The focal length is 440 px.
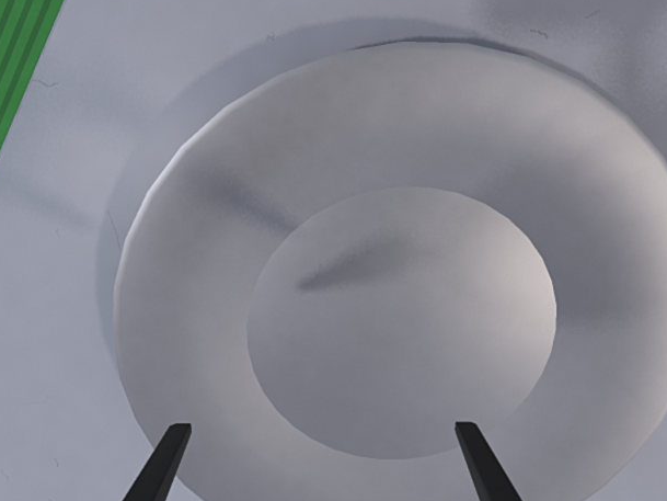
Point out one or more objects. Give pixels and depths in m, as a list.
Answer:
- plate [406,286]: 0.203 m

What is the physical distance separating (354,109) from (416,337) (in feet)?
0.364

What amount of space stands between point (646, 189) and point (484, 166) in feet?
0.208

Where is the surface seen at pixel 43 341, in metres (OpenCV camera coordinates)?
(-0.142, 0.044, 0.216)

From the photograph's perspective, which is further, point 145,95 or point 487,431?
point 487,431

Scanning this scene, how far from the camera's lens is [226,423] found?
8.64 inches

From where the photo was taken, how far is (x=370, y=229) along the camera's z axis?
0.193m

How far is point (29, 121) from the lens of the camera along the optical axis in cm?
18.1

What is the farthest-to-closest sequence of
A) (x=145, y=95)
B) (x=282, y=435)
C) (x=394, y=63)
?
1. (x=282, y=435)
2. (x=145, y=95)
3. (x=394, y=63)

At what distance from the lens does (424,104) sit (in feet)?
0.541

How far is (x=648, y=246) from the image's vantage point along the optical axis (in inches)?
7.22

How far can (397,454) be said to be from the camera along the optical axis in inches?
9.29

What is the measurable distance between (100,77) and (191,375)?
0.442 ft

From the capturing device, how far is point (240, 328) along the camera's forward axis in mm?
208

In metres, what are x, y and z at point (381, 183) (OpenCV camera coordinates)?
(0.020, -0.028, 0.185)

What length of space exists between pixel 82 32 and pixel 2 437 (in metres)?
0.211

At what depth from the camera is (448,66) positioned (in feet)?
0.513

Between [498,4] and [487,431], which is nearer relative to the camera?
[498,4]
